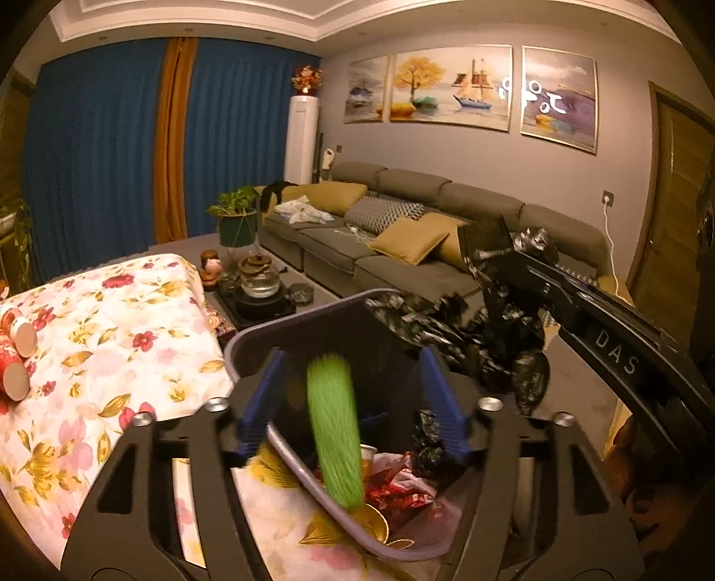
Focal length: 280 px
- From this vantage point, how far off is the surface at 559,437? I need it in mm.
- The camera is 50 millimeters from the surface at 559,437.
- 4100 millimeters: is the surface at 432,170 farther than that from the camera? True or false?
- false
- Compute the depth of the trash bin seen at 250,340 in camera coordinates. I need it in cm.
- Maybe 22 centimeters.
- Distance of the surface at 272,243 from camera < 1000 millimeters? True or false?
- false
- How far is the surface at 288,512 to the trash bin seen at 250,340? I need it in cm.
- Around 15 centimeters, point to point.
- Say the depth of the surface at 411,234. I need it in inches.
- 65 inches.
